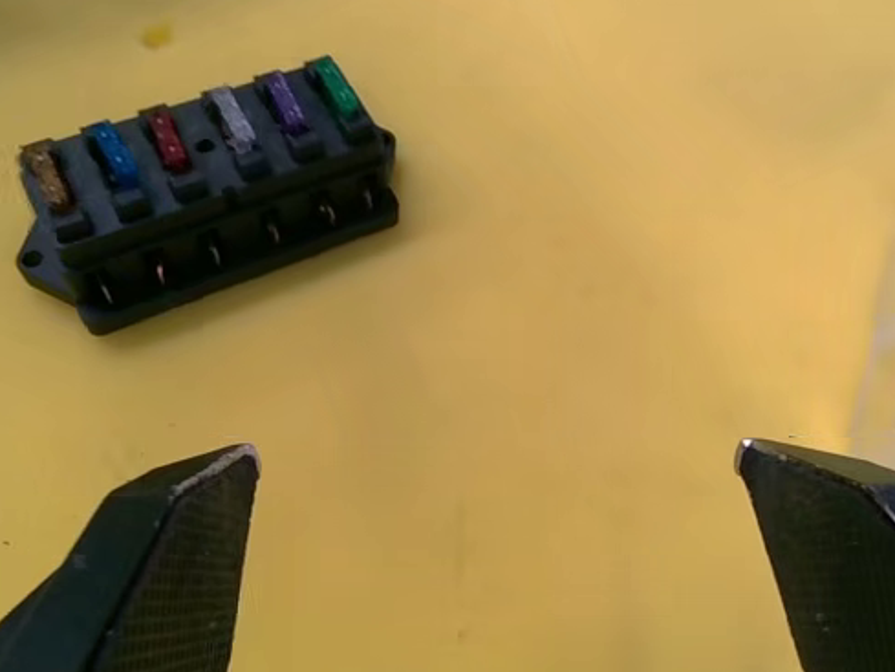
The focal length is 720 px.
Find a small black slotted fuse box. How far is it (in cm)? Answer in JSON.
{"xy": [171, 205], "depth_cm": 17.8}
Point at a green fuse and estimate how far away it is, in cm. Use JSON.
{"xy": [341, 97], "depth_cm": 19.1}
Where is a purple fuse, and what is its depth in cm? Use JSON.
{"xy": [284, 105], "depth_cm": 18.7}
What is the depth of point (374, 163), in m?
0.195
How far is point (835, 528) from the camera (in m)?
0.079
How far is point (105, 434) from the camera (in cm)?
17.9
